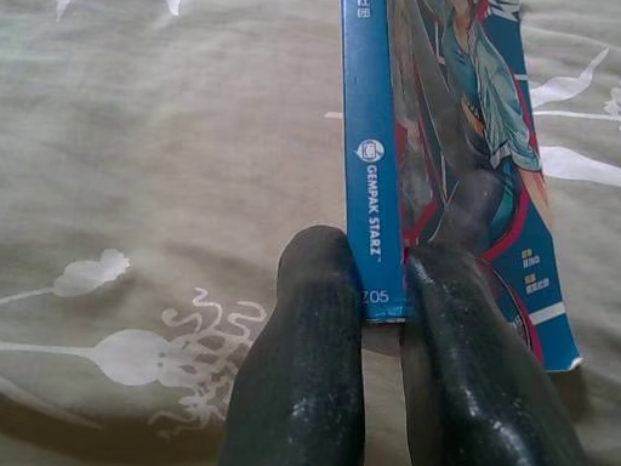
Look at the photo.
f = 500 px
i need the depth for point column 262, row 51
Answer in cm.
24.7 cm.

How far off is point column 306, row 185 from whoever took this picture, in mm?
215 mm.

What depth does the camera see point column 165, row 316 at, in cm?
19.8 cm.

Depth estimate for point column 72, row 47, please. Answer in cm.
24.8 cm.

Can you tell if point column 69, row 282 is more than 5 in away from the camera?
Yes.

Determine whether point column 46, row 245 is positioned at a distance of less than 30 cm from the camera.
Yes.

